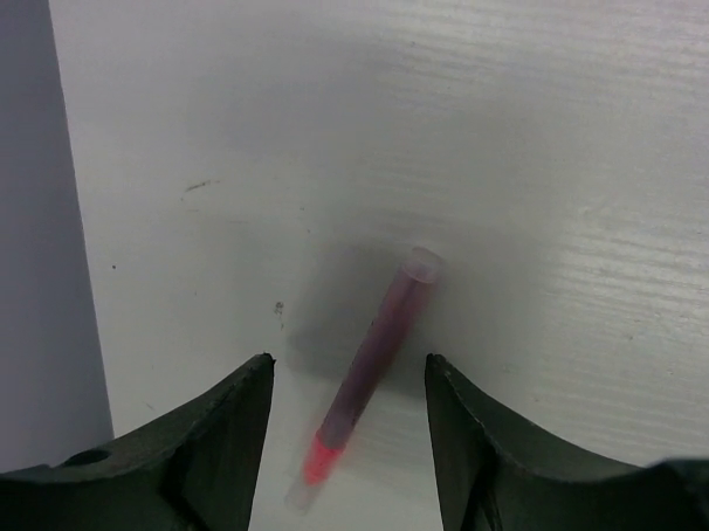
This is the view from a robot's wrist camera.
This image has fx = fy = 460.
Under 2 centimeters from my fingertips to the thin pen at pixel (372,363)? -> yes
